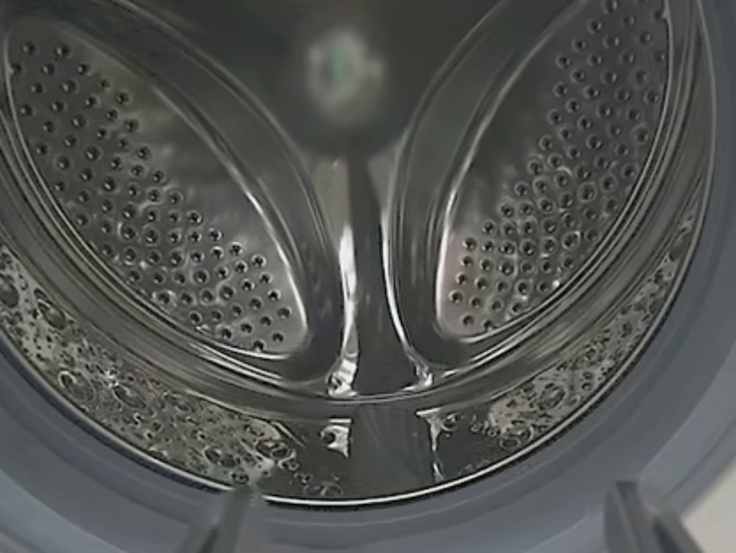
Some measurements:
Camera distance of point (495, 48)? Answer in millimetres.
561 mm, roughly.
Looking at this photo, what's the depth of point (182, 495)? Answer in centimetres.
About 31.2 cm.
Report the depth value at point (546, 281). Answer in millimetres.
It's roughly 625 mm from the lens.
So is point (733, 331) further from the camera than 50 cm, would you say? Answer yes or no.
No.
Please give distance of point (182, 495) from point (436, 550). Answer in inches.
Approximately 3.7 in.
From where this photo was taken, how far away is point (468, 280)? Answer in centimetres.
Close to 62.4 cm.
